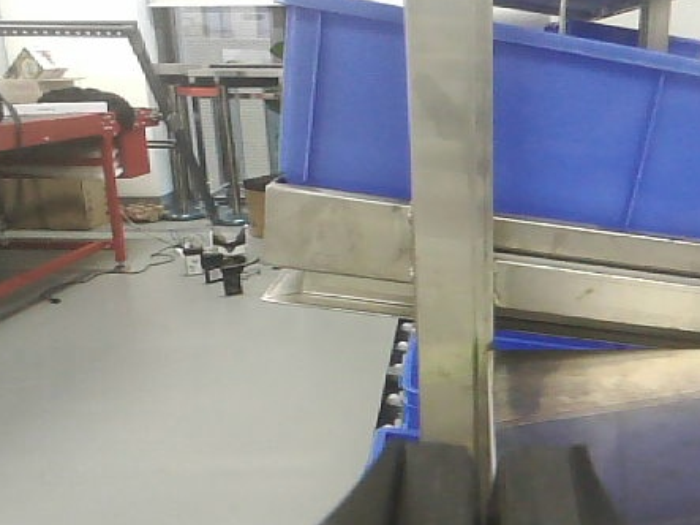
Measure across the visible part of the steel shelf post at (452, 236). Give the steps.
Real size ~ 6.1 cm
Endpoints: (413, 236), (492, 236)
Size in pixels = 492 - 413 = 79 px
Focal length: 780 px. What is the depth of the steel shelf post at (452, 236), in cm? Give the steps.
Depth = focal length * real size / size in pixels = 780 * 6.1 / 79 = 60.2 cm
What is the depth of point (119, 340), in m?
2.703
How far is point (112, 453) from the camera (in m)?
1.897
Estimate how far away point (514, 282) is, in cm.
62.8
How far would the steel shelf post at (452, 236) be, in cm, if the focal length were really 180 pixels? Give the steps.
Depth = focal length * real size / size in pixels = 180 * 6.1 / 79 = 13.9 cm
